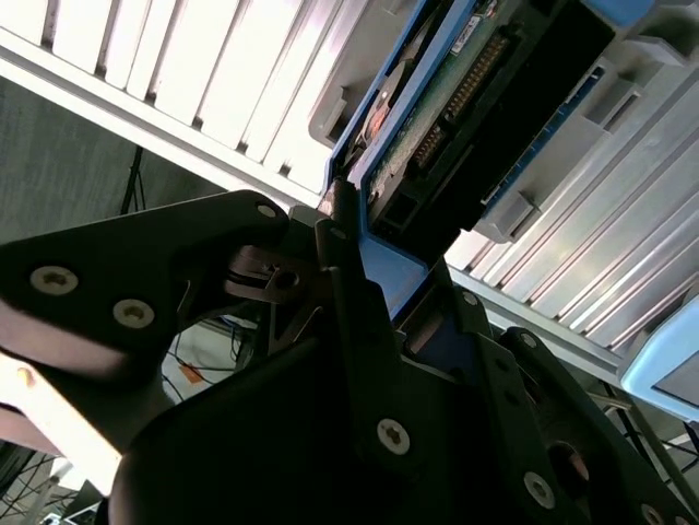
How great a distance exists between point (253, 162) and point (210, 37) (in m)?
0.099

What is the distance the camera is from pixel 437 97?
0.407 feet

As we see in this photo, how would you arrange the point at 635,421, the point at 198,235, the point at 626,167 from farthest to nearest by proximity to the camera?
the point at 635,421 → the point at 626,167 → the point at 198,235

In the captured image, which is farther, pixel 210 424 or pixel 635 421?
pixel 635 421

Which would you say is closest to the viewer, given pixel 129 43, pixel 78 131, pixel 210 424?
pixel 210 424

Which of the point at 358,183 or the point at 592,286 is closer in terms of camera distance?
the point at 358,183

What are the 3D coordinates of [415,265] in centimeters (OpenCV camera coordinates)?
(2.1, 0.2, 13.2)

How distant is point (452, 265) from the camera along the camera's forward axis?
0.419 m

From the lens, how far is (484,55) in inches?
4.33

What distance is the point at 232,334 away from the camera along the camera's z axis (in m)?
1.334

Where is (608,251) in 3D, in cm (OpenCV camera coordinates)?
(24.7, -0.8, 40.6)

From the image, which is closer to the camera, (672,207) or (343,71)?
(343,71)

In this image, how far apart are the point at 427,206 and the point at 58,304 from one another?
9.5 centimetres

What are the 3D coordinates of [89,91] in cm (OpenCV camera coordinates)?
(-20.8, -13.5, 34.4)

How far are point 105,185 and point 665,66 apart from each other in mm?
1353

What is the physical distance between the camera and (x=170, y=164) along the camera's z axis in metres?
1.221

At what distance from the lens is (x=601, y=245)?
0.404 meters

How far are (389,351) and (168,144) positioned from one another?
0.339 metres

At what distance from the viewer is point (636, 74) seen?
0.318 metres

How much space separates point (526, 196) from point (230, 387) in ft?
1.169

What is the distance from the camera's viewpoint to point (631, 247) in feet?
1.326

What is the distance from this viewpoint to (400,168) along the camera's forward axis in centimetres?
12.9
